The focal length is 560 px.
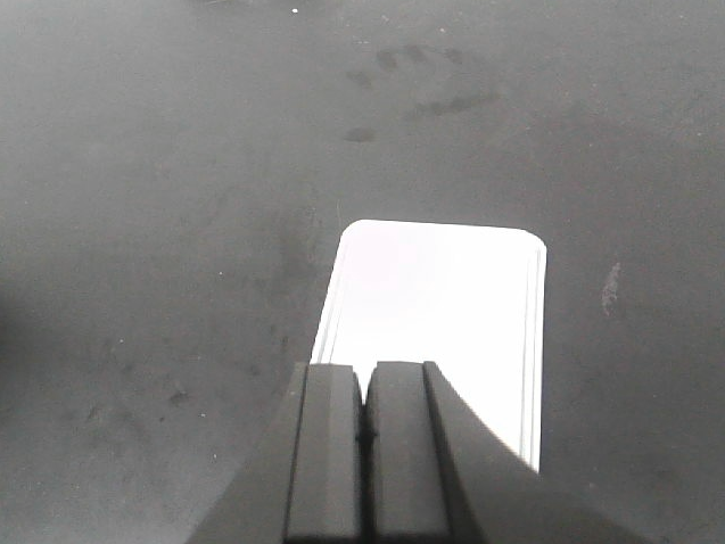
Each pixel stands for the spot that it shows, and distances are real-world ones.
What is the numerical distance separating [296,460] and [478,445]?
2.7 cm

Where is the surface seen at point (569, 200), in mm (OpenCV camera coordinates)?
(154, -53, 420)

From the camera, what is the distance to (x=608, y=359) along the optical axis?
1.166 feet

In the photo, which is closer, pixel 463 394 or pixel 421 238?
pixel 463 394

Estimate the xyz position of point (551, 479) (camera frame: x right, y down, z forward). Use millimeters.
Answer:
(106, 117, 324)

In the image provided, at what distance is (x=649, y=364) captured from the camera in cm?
35.0

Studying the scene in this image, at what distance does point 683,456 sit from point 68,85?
0.65m

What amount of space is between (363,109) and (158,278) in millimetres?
230

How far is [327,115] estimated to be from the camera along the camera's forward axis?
51.3cm

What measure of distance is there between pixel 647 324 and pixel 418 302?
146 mm

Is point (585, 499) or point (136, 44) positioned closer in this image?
point (585, 499)

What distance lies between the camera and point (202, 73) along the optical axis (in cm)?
57.7

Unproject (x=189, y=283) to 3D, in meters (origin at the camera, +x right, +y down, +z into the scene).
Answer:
(-0.135, 0.009, 0.440)

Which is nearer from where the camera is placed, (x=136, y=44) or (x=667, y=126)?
(x=667, y=126)

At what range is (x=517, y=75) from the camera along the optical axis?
497mm

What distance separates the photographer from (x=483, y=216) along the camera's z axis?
16.74 inches

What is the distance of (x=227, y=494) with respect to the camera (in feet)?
0.25

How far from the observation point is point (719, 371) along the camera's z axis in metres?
0.34

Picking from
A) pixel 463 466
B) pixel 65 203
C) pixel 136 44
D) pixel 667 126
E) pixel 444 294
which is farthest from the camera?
pixel 136 44

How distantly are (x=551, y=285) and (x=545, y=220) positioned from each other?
5.5cm

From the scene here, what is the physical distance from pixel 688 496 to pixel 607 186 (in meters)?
0.22

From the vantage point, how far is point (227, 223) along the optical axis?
1.527 ft

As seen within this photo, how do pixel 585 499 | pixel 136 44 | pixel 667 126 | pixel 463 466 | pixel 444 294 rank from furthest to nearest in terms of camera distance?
pixel 136 44 > pixel 667 126 > pixel 444 294 > pixel 585 499 > pixel 463 466
